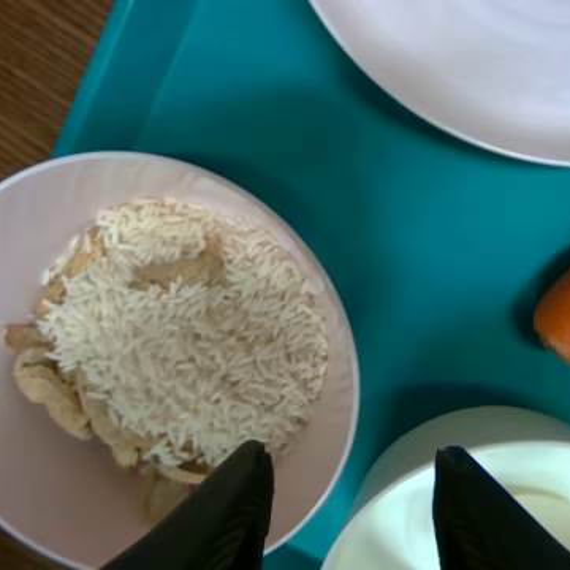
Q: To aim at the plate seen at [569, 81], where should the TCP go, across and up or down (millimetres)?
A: 66 to the right, 60 up
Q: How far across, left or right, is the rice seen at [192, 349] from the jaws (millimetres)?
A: 48 to the left
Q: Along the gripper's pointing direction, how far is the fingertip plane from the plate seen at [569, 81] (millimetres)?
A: 97
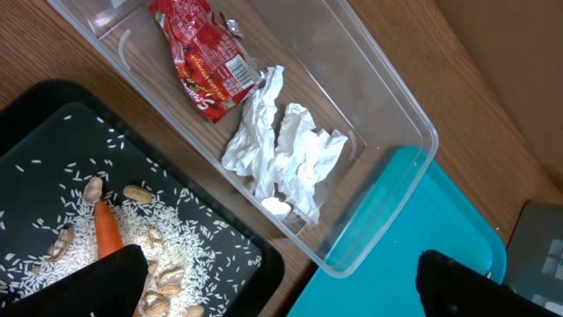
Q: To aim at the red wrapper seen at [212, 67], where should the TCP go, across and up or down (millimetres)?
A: 69 to the left, 30 up
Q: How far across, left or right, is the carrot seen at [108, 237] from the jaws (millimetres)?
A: 149 to the left
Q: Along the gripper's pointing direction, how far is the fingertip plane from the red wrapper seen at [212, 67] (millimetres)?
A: 221
